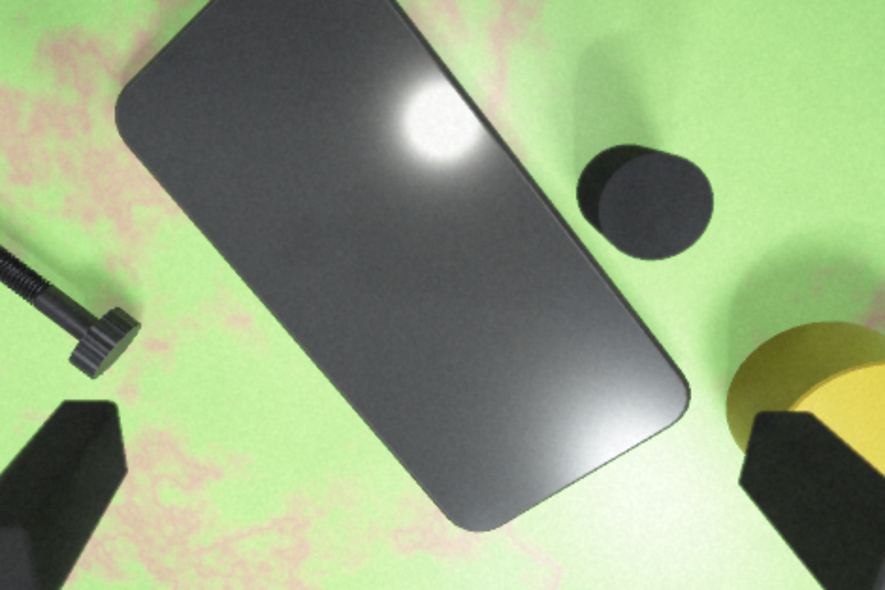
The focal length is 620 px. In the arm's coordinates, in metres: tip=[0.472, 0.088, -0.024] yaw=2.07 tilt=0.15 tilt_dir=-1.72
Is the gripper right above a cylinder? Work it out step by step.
Cylinder: pixel (821, 383)
Going straight down, the gripper lands at: (438, 318)
Gap right in the picture ≈ 0.082 m
Gap up in the picture ≈ -0.005 m
Picture right, in the arm's axes = (cos(yaw), sin(yaw)) = (cos(2.07), sin(2.07)) = (-0.479, 0.878)
Picture up, in the arm's axes = (-sin(yaw), cos(yaw)) = (-0.878, -0.479)
Move = gap right × picture right + gap up × picture up = 0.082 × (-0.479, 0.878) + (-0.005) × (-0.878, -0.479) = (-0.035, 0.074) m
Goal = tip + move = (0.472, 0.088) + (-0.035, 0.074) = (0.437, 0.162) m
Length of the move = √((-0.035)² + 0.074²) = 0.082 m
Lined up (within 0.02 m)? 0.082 ≥ 0.02, so no
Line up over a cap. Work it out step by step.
Cap: pixel (644, 200)
Going straight down, the gripper lands at: (438, 318)
Gap right in the picture ≈ 0.041 m
Gap up in the picture ≈ 0.033 m
Picture right, in the arm's axes = (cos(yaw), sin(yaw)) = (cos(2.07), sin(2.07)) = (-0.479, 0.878)
Picture up, in the arm's axes = (-sin(yaw), cos(yaw)) = (-0.878, -0.479)
Move = gap right × picture right + gap up × picture up = 0.041 × (-0.479, 0.878) + 0.033 × (-0.878, -0.479) = (-0.049, 0.020) m
Goal = tip + move = (0.472, 0.088) + (-0.049, 0.020) = (0.423, 0.108) m
Length of the move = √((-0.049)² + 0.020²) = 0.053 m
Lined up to begin with (within 0.02 m)? 0.053 ≥ 0.02, so no
